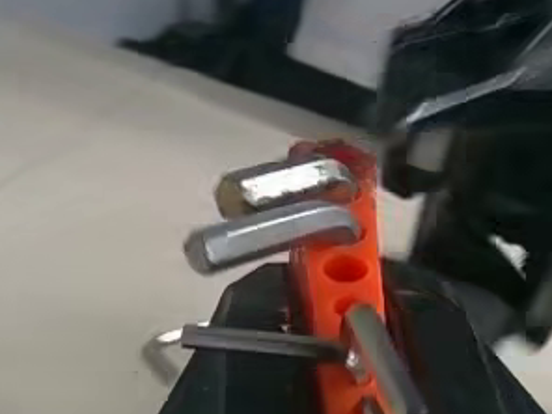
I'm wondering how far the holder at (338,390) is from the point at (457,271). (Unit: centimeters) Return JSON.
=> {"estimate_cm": 11.1}
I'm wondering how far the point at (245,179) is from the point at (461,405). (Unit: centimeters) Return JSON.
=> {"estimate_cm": 3.1}
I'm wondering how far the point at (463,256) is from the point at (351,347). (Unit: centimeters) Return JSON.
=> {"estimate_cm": 10.8}
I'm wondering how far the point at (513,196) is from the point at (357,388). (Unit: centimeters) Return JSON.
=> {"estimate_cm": 10.7}
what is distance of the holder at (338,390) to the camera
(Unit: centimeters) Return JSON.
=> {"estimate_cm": 6.9}
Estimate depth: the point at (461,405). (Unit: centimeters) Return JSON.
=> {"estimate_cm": 6.6}
